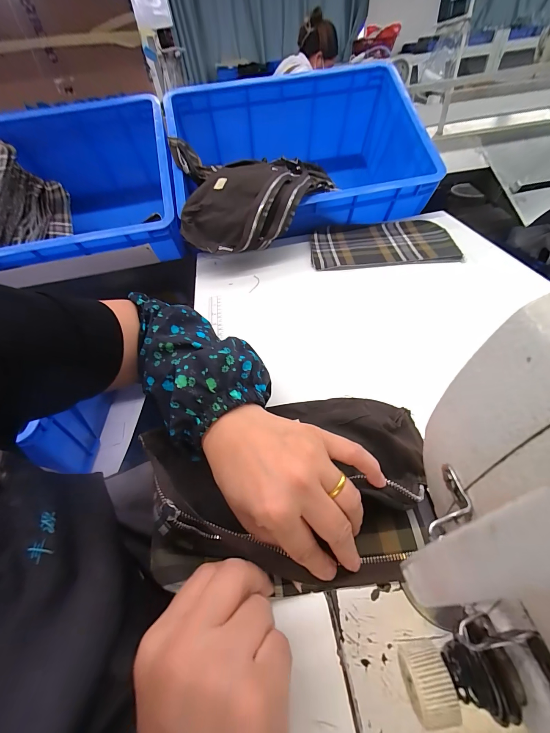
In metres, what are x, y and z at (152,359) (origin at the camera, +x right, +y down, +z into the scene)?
(-0.125, -0.007, 0.295)

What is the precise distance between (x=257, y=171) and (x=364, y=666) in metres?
0.703

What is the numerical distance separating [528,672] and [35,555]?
319 mm

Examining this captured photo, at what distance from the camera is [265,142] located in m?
0.733

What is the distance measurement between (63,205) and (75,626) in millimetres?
769

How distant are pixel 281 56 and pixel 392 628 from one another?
2533 millimetres

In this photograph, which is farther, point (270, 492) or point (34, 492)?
point (34, 492)

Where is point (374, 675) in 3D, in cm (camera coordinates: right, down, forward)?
(6.4, 19.7, 17.9)

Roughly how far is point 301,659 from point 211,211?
0.582 metres

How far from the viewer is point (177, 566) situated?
21.4 cm

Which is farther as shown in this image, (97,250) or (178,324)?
(97,250)

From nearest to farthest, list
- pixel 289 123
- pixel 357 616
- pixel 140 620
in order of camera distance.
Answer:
pixel 357 616 → pixel 140 620 → pixel 289 123

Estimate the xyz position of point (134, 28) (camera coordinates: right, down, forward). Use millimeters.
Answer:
(-300, -724, 621)

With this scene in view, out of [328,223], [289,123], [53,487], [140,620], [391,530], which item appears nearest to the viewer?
[391,530]

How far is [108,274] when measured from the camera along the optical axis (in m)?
0.583

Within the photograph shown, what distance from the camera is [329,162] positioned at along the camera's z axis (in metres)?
0.819

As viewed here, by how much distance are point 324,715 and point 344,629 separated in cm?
4.3

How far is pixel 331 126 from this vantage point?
28.79 inches

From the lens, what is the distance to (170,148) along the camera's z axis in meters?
0.548

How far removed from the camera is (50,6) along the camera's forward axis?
56.6cm

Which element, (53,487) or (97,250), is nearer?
(53,487)

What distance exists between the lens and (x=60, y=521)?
266mm

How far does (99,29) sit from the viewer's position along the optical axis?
24.12 inches
